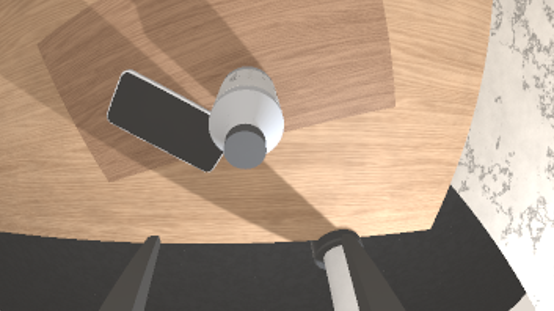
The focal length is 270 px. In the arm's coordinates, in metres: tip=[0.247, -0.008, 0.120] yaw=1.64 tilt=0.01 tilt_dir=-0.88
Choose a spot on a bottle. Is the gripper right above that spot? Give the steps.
Bottle: pixel (247, 115)
Where the gripper would land: (251, 142)
Offset right in the image ≈ -0.003 m
Offset up in the image ≈ 0.011 m
Image right, in the arm's axes = (cos(yaw), sin(yaw)) = (cos(1.64), sin(1.64)) = (-0.069, 0.998)
Image up, in the arm's axes = (-sin(yaw), cos(yaw)) = (-0.998, -0.069)
Move = offset right × image right + offset up × image up = -0.003 × (-0.069, 0.998) + 0.011 × (-0.998, -0.069) = (-0.011, -0.004) m
Goal = tip + move = (0.247, -0.008) + (-0.011, -0.004) = (0.236, -0.012) m
Distance to move = √((-0.011)² + (-0.004)²) = 0.012 m
Lined up (within 0.02 m)? 0.012 < 0.02, so yes
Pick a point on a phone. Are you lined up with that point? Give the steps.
Phone: pixel (164, 120)
Where the gripper would land: (251, 142)
Offset right in the image ≈ -0.107 m
Offset up in the image ≈ -0.035 m (as if seen from straight overhead; perspective puts the point's pixel above the landing spot)
Image right, in the arm's axes = (cos(yaw), sin(yaw)) = (cos(1.64), sin(1.64)) = (-0.069, 0.998)
Image up, in the arm's axes = (-sin(yaw), cos(yaw)) = (-0.998, -0.069)
Move = offset right × image right + offset up × image up = -0.107 × (-0.069, 0.998) + (-0.035) × (-0.998, -0.069) = (0.042, -0.104) m
Goal = tip + move = (0.247, -0.008) + (0.042, -0.104) = (0.289, -0.112) m
Distance to move = √(0.042² + (-0.104)²) = 0.112 m
Lined up (within 0.02 m)? 0.112 ≥ 0.02, so no
